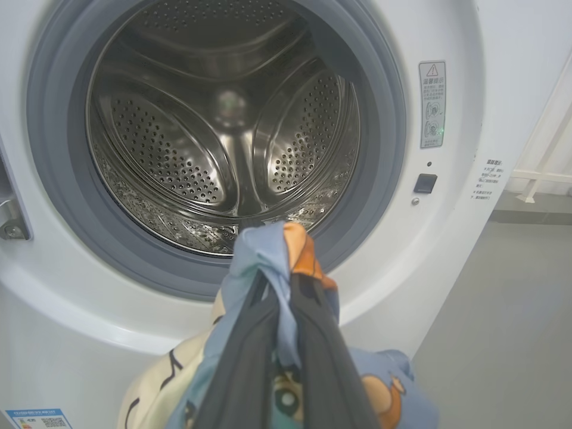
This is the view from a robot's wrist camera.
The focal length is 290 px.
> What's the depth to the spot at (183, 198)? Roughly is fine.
~68 cm
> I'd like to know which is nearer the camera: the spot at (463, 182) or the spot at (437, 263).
the spot at (463, 182)
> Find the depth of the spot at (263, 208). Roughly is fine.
~71 cm
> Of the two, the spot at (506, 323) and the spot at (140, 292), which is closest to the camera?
the spot at (140, 292)
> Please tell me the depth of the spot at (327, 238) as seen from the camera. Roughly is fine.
~37 cm
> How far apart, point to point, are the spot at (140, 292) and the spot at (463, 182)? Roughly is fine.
~37 cm
